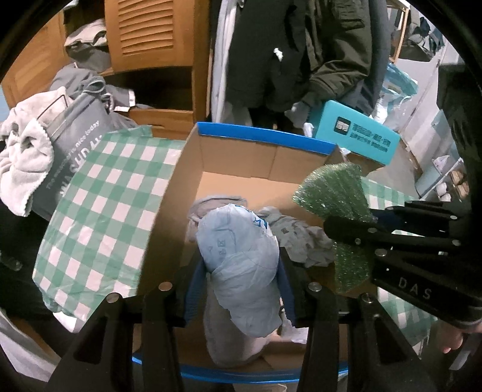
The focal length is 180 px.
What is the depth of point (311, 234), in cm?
21.0
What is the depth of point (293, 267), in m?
0.093
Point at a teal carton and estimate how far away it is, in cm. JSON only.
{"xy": [342, 125], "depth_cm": 46.4}
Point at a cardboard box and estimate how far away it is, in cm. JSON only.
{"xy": [261, 166], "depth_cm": 31.7}
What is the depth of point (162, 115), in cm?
70.4
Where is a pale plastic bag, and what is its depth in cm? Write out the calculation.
Location: (238, 245)
Endpoints: (211, 282), (278, 259)
Apparent span = sqrt((278 - 211)^2 + (282 - 259)^2) = 71 px
Actual span ≈ 4.1 cm
Distance from the camera = focal length * actual span / apparent span = 180 * 4.1 / 71 = 10.4 cm
